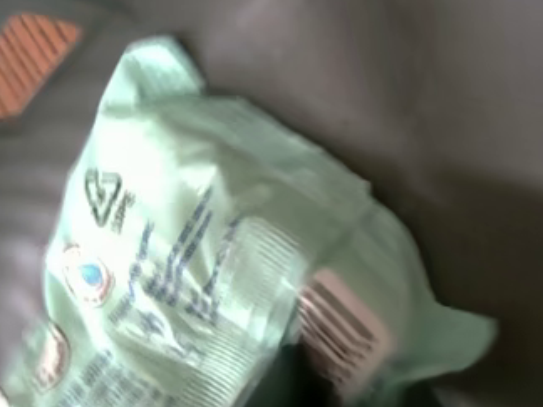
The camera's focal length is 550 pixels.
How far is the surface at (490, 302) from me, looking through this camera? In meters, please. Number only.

0.089

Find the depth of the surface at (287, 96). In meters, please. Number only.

0.100

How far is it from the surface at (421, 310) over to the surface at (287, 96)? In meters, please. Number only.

0.045

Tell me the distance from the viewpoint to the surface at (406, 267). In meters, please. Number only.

0.087

